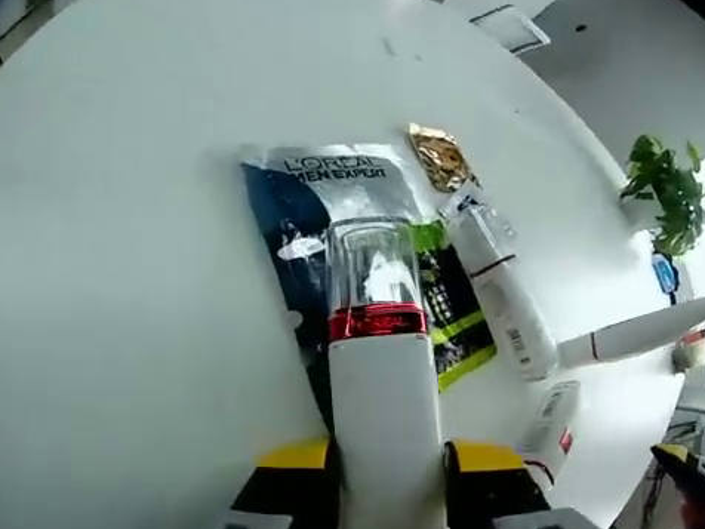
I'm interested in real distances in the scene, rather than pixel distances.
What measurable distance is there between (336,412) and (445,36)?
643mm

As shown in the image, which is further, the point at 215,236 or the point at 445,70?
the point at 445,70

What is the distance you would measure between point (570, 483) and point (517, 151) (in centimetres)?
39.4

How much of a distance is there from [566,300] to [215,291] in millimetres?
316

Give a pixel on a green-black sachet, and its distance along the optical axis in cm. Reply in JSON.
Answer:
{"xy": [450, 301], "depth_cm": 18.7}

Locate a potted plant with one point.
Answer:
[668,190]

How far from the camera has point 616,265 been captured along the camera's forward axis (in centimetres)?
41.8

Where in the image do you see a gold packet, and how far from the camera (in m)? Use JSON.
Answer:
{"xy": [439, 157], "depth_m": 0.250}

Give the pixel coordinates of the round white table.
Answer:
(98, 316)

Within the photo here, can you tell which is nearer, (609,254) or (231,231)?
(231,231)

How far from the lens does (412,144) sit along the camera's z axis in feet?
0.800

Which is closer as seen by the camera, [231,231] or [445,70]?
[231,231]

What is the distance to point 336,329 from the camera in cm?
12.2

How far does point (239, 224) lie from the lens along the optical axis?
0.154 m

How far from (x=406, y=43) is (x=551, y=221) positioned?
310mm

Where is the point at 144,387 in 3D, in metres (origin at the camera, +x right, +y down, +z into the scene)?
(-0.091, 0.048, 0.105)

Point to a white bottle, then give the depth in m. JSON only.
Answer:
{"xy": [382, 375], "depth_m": 0.104}

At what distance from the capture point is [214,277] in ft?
0.453

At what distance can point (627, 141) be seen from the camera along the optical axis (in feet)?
5.300

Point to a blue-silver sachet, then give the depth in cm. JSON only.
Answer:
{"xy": [302, 197], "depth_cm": 17.1}

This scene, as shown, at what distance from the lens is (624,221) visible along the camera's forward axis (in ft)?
2.012

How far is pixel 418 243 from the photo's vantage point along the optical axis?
19.7cm

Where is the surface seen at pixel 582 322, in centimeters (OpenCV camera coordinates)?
(25.3, 5.8, 27.3)
